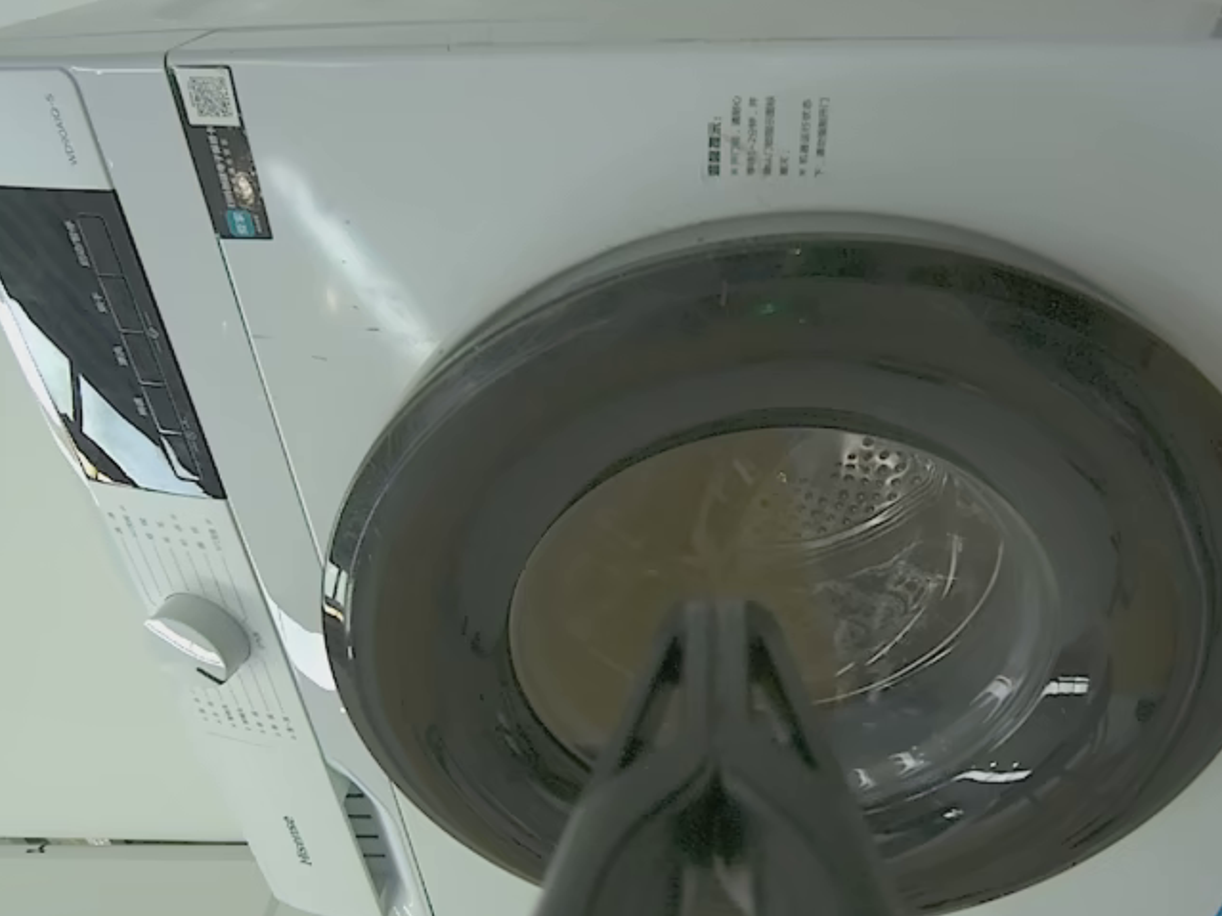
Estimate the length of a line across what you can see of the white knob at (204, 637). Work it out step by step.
Real size ≈ 5.3 cm
Edges: (164, 603), (240, 667)
Apparent size = √((240 − 164)² + (667 − 603)²) = 99 px
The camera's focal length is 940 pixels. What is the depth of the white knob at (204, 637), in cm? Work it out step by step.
Distance = focal length × real size / apparent size = 940 × 5.3 / 99 = 50.3 cm
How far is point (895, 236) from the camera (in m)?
0.350
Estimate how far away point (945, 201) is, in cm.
37.7
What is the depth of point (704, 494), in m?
0.512
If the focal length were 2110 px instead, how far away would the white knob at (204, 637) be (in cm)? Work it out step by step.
Distance = focal length × real size / apparent size = 2110 × 5.3 / 99 = 113.0 cm
